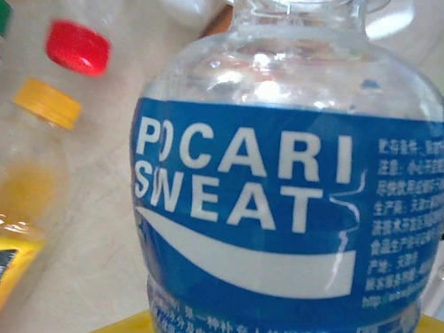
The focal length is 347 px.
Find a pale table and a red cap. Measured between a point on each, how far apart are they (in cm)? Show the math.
Pale table: pixel (110, 204), depth ≈ 23.1 cm
Red cap: pixel (77, 48), depth ≈ 18.9 cm
Gap across the image ≈ 8.8 cm
Depth gap = 23.1 - 18.9 = 4.2 cm
Straight-line distance = √(gap across the image² + depth gap²) = √(8.8² + 4.2²) = 9.8 cm
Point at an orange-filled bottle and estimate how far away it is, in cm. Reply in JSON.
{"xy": [26, 186], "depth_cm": 20.0}
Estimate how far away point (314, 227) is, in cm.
5.1
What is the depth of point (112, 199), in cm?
23.1
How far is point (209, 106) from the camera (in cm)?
5.4
